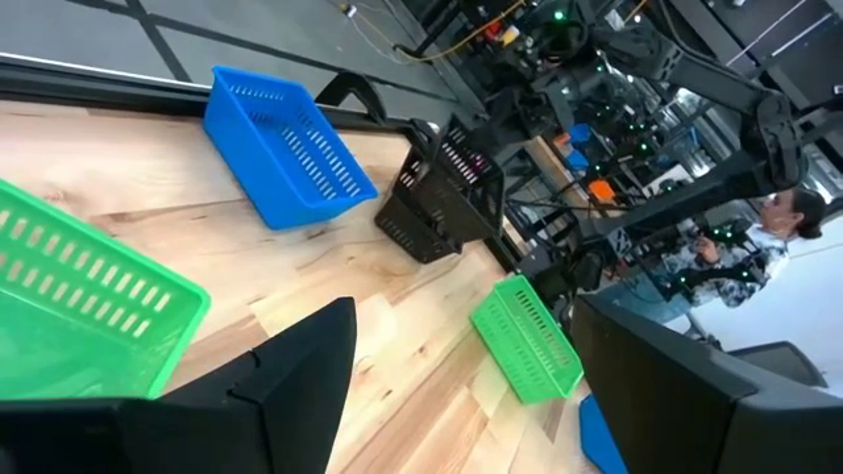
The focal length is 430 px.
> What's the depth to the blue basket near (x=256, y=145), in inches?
14.1 inches
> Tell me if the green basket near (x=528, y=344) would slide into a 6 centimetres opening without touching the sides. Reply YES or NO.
NO
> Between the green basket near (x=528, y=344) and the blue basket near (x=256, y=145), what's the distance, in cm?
36.3 centimetres
